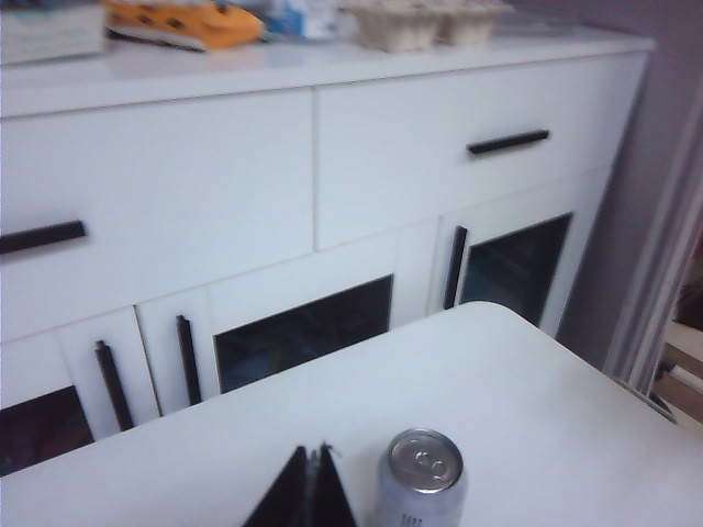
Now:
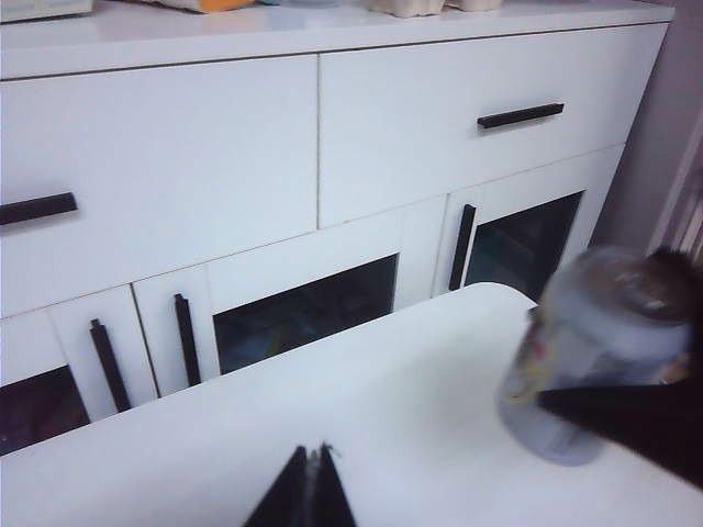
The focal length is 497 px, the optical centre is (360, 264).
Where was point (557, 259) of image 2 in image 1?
[549, 278]
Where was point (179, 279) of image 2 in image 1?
[181, 300]
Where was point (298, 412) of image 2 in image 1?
[296, 429]
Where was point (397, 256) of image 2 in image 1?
[391, 276]
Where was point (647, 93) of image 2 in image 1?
[631, 118]
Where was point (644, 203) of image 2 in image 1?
[632, 223]
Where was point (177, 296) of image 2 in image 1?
[179, 318]
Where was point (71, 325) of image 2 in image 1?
[78, 346]
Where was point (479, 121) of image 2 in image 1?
[468, 147]
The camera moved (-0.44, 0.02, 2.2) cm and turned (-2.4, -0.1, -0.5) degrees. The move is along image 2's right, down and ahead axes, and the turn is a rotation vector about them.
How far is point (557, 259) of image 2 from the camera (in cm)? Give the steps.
In image 1: (549, 278)
Lens distortion: small
With the camera's turn undone = (549, 278) rotated by (2.4, 0.1, 0.5) degrees = (550, 259)
Parallax in x = 550 - 557 = -7 px, too small to triangulate
Estimated depth ≈ 94.1 cm
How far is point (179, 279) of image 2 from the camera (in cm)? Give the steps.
In image 1: (181, 300)
Lens distortion: small
With the camera's turn undone = (181, 300) rotated by (2.4, 0.1, 0.5) degrees = (182, 278)
Parallax in x = 182 - 179 = 3 px, too small to triangulate
Estimated depth ≈ 49.7 cm
